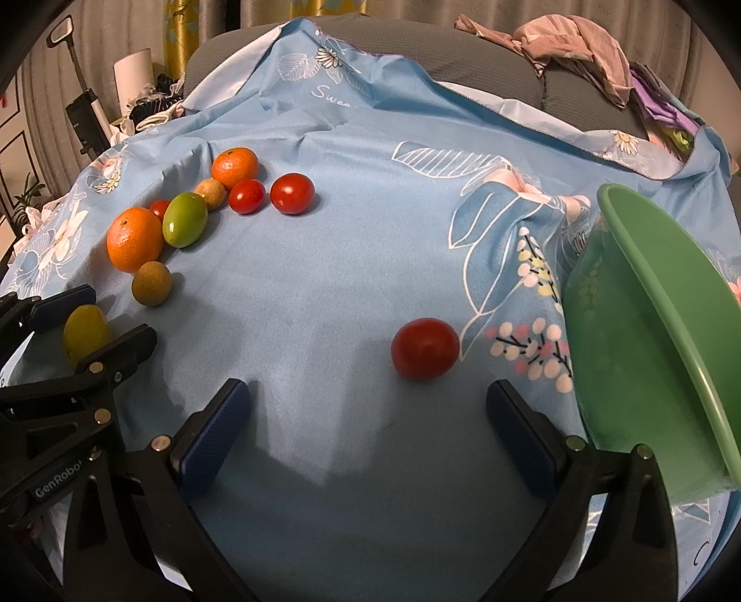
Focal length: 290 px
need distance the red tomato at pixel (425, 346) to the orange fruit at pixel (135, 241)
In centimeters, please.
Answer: 17.6 centimeters
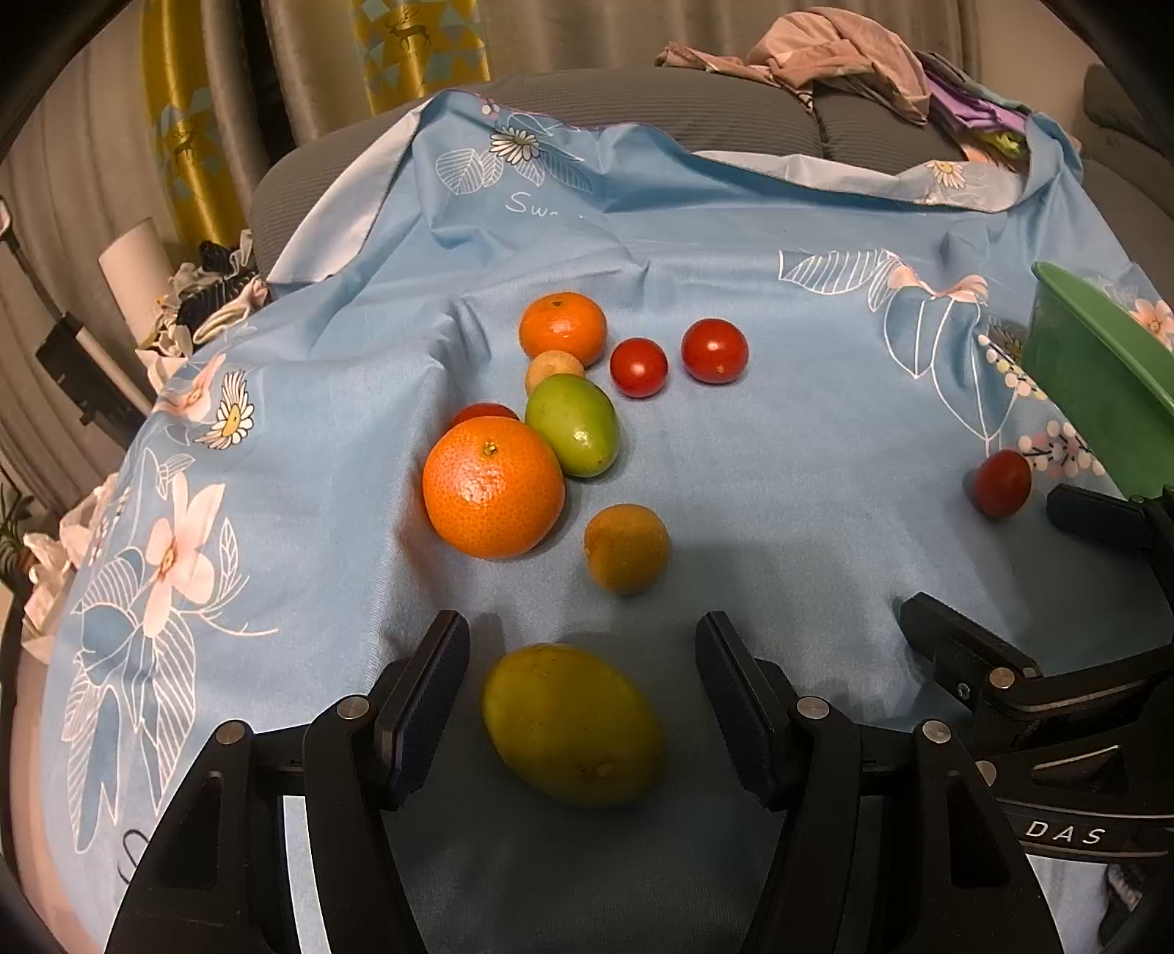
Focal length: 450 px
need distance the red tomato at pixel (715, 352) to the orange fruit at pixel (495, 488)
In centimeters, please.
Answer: 11.6 centimeters
